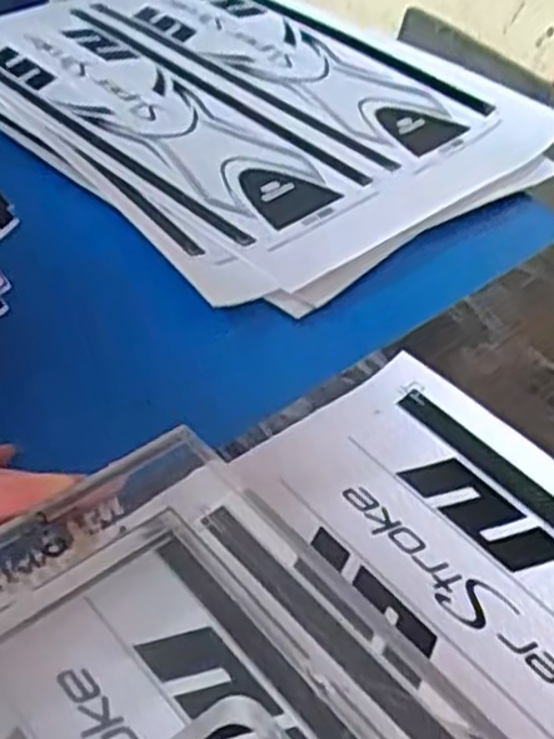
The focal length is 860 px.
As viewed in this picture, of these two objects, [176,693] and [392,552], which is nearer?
[176,693]

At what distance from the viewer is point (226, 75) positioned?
56.6 centimetres

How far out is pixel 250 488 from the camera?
285 millimetres

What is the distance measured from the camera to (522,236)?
1.550 feet

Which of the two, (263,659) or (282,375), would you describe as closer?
(263,659)

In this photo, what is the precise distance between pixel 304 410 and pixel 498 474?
74 mm

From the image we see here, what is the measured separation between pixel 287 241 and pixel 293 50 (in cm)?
22.5

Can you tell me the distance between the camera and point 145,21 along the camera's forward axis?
2.025 feet

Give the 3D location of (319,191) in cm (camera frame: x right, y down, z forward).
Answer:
(2.2, -9.3, 46.4)

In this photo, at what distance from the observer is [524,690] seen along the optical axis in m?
0.252

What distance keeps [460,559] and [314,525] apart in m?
0.050

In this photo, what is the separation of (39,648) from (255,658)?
0.200 feet

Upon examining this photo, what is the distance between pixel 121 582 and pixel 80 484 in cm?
3.3

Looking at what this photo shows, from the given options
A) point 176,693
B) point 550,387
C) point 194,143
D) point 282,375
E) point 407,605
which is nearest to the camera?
point 176,693

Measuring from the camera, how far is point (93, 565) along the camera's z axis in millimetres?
245

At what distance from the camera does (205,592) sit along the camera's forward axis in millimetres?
250

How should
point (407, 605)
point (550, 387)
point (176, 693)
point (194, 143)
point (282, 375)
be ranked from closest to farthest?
point (176, 693) → point (407, 605) → point (550, 387) → point (282, 375) → point (194, 143)

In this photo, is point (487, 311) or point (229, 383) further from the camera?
point (229, 383)

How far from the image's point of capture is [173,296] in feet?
1.324

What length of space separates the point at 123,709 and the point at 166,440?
0.284 ft

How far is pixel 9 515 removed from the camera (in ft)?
0.832

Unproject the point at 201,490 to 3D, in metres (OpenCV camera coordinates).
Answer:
(-0.024, 0.039, 0.276)

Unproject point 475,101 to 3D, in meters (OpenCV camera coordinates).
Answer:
(0.121, -0.162, 0.541)
